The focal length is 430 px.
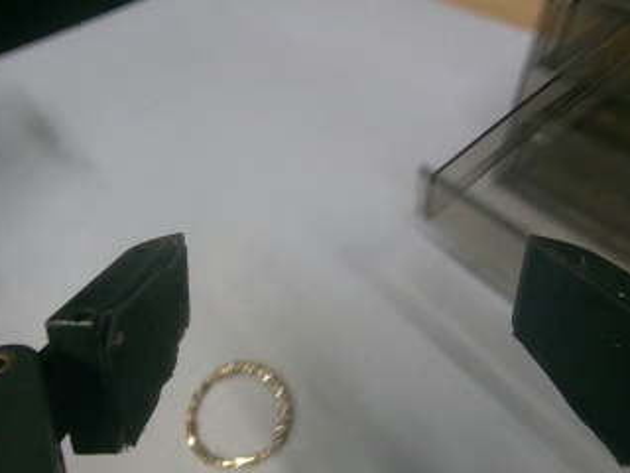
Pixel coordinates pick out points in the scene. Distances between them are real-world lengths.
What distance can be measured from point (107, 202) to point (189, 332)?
0.12 meters

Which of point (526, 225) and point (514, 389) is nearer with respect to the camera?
point (514, 389)

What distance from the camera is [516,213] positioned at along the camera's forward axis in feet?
0.74

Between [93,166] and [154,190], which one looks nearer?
[154,190]

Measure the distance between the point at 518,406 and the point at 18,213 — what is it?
29.8cm

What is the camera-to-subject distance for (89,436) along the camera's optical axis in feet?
0.21

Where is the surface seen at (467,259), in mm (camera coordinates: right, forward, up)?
(75, 212, -11)

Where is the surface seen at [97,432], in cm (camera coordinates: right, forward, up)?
(-3.4, 6.5, -3.0)

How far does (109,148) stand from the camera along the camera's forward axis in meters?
0.30

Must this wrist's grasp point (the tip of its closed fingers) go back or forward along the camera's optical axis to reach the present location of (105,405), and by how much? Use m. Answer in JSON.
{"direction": "back", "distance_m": 0.048}

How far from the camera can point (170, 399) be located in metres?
0.18

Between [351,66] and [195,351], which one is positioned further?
[351,66]

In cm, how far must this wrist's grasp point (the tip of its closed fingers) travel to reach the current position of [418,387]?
9.1

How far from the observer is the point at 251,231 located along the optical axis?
238mm

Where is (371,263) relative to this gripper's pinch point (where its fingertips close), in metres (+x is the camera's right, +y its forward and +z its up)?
(0.021, 0.104, -0.005)

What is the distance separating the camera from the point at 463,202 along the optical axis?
15.9cm

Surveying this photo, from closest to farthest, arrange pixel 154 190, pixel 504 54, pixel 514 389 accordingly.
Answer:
pixel 514 389 → pixel 154 190 → pixel 504 54

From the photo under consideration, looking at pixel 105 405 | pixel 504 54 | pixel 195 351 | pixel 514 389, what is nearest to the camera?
pixel 105 405

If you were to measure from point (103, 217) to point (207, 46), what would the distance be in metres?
0.20

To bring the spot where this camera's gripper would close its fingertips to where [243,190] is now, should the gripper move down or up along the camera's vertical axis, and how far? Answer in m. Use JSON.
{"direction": "up", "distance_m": 0.037}

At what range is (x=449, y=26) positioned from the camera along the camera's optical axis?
0.35 metres

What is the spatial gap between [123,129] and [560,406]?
0.31 m

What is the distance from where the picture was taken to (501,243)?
0.15 m

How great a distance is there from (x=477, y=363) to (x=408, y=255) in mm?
61

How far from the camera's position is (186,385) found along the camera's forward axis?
0.19 meters

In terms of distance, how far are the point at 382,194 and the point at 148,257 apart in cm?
17.9

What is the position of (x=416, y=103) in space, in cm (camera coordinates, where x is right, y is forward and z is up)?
(6.9, 29.2, 9.0)
